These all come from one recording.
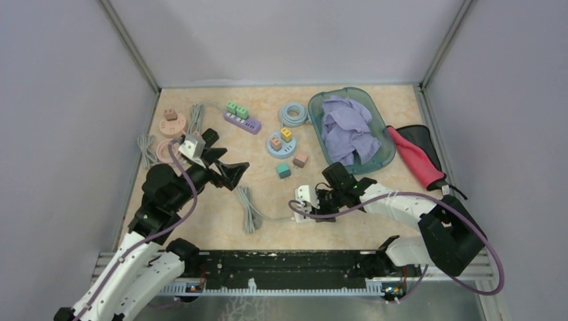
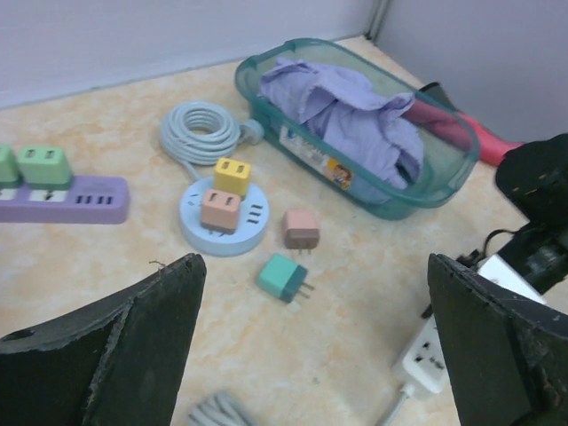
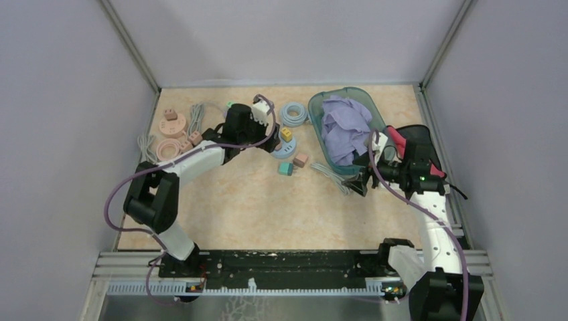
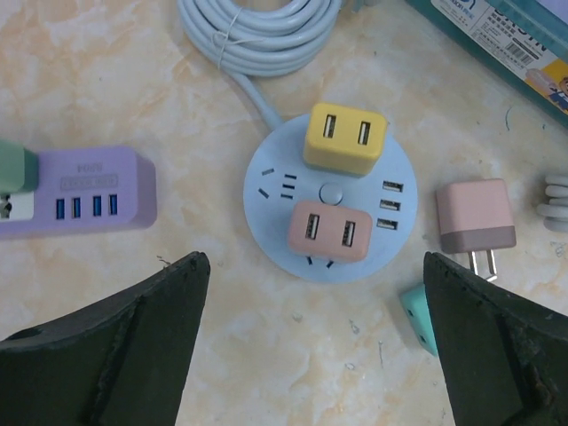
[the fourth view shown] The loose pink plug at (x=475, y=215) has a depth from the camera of 0.231 metres.
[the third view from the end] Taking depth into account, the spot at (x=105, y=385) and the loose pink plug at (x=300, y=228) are 0.402 metres apart.
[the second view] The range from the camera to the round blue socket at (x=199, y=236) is 0.449 metres.
